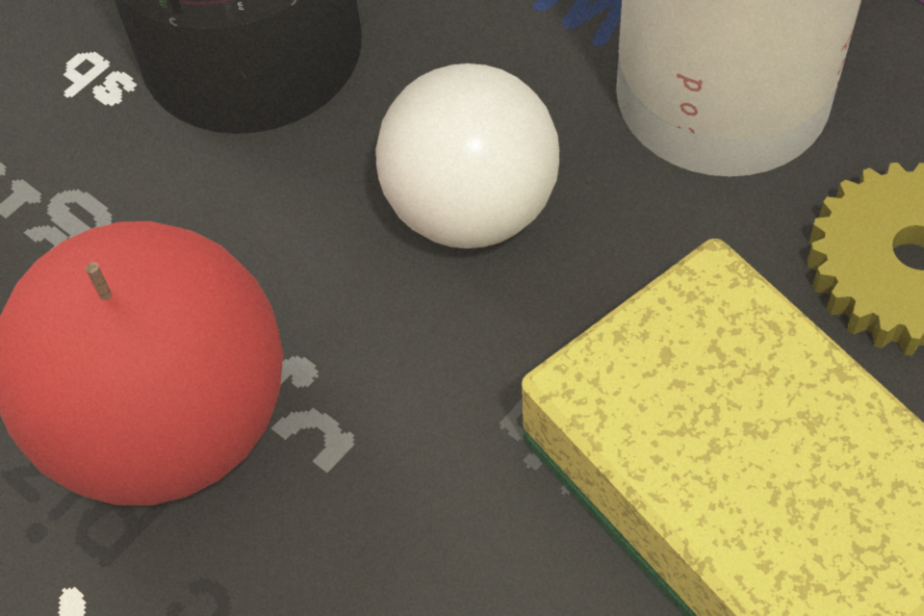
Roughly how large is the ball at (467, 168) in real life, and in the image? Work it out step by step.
Actual size ≈ 4.2 cm
Edges: (467, 64), (467, 247)
Size in the image = 247 - 64 = 183 px
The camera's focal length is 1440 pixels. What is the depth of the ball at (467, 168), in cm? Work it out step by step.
Depth = focal length · actual size / size in the image = 1440 · 4.2 / 183 = 33.0 cm
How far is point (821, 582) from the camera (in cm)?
27.3
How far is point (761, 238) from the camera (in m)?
0.35
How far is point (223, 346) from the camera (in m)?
0.29
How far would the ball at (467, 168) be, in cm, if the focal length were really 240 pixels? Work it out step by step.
Depth = focal length · actual size / size in the image = 240 · 4.2 / 183 = 5.5 cm
